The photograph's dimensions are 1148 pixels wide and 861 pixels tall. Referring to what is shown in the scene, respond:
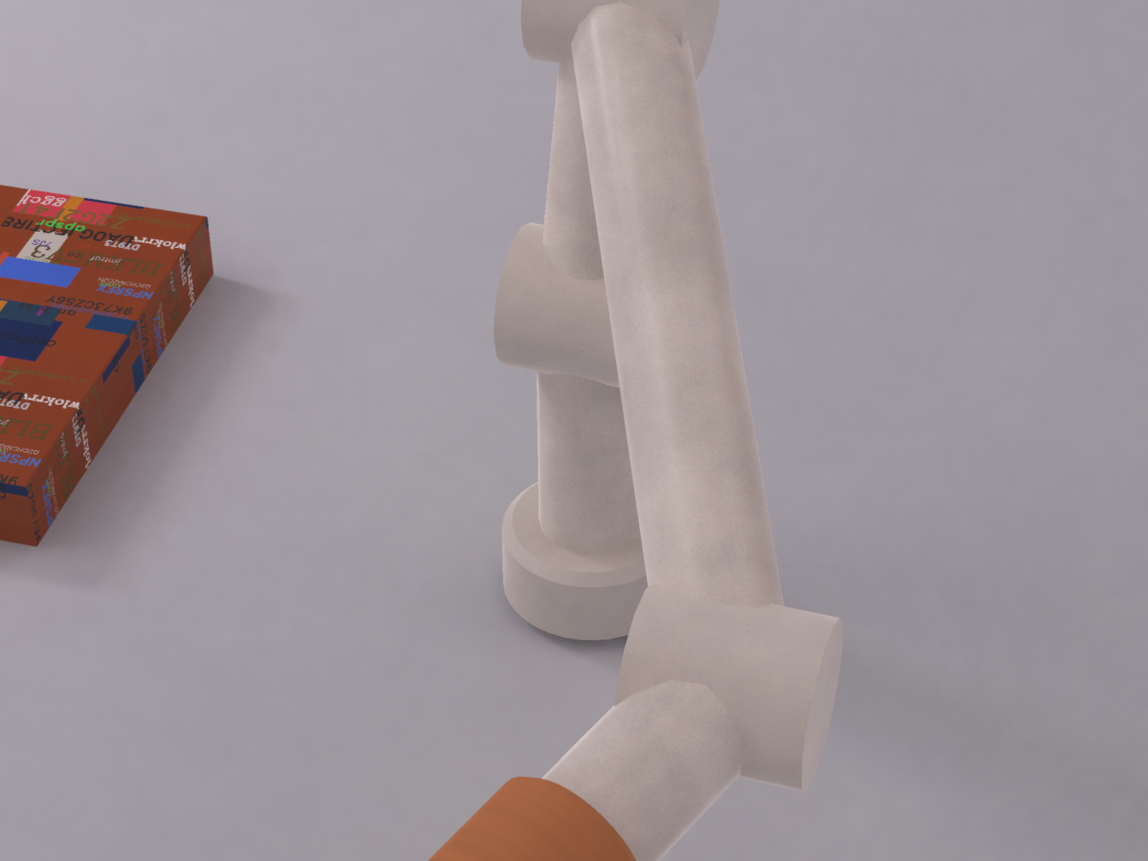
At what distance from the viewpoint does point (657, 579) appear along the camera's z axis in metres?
0.790

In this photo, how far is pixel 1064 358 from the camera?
3.763 ft

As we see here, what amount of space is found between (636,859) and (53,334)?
1.533 ft

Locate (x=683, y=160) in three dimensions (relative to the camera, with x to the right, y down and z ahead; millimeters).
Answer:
(35, -87, 853)

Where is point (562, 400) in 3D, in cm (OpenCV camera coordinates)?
(-0.4, -1.1, 95.3)

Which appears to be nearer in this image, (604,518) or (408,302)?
(604,518)

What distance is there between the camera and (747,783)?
0.950 m

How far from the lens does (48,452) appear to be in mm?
1047

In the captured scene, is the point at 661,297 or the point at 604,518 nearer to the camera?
the point at 661,297

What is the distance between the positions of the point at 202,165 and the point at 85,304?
0.164 m

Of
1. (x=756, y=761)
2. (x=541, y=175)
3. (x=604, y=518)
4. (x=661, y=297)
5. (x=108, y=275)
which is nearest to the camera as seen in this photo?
(x=756, y=761)

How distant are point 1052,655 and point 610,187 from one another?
0.279 metres

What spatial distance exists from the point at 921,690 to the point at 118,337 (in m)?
0.369

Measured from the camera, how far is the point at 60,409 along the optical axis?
1068 millimetres

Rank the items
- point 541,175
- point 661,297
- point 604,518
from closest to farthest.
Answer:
point 661,297 < point 604,518 < point 541,175

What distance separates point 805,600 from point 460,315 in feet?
0.771

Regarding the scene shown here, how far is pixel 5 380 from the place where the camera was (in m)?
1.083

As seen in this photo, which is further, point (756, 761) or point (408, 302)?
point (408, 302)

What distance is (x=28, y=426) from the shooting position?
3.476 feet

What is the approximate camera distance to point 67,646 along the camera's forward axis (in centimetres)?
100.7

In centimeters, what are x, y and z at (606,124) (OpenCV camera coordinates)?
(1.0, -10.0, 86.3)

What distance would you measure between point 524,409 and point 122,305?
0.177 metres

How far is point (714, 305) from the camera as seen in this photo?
828 mm
